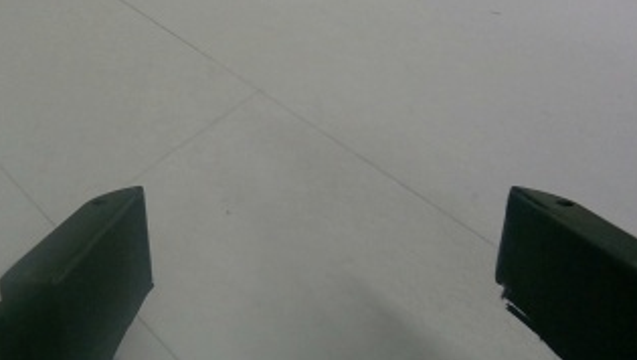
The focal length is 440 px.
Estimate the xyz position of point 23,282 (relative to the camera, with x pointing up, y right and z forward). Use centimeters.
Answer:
(-1.4, -4.2, 5.9)

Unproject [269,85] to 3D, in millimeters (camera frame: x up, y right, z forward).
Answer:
(40, -21, 189)

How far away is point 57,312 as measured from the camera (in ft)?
0.20

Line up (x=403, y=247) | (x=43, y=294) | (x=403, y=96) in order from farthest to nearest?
(x=403, y=96)
(x=403, y=247)
(x=43, y=294)

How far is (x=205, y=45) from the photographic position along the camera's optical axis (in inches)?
7.89

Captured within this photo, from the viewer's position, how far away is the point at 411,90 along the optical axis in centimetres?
19.6

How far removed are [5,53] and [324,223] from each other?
0.16 meters

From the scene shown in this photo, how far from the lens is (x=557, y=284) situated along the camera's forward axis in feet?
0.27

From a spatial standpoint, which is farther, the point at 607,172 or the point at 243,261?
the point at 607,172

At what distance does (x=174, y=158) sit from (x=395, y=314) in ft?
0.31

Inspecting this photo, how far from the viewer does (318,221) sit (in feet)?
0.50

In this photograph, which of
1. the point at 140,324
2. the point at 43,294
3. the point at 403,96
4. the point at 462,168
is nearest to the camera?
the point at 43,294

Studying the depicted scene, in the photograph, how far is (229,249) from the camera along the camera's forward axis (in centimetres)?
14.2

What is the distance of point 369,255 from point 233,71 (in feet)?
0.33

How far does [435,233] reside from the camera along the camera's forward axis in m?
0.15

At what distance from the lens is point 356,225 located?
6.02 inches

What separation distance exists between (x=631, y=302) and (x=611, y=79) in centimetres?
18.1

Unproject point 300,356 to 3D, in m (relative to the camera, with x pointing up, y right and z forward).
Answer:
(-0.051, -0.005, 0.125)

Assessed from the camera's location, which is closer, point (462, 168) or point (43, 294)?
point (43, 294)

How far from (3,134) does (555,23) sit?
262mm

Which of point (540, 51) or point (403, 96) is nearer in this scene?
point (403, 96)

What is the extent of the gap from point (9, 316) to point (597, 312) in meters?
0.09

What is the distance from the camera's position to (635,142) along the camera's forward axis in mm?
190
